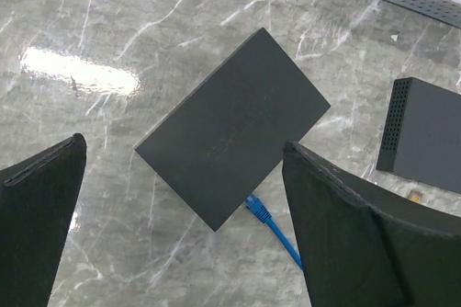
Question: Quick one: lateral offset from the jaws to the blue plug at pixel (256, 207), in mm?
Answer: Right: 59mm

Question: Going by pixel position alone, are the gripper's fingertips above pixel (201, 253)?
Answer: Yes

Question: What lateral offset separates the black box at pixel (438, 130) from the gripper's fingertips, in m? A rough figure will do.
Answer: Right: 0.25m

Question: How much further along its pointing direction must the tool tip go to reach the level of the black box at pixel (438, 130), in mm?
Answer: 133mm

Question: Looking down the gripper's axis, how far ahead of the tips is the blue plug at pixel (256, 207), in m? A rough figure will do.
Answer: 0.06m

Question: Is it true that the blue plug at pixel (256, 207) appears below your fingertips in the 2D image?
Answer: Yes

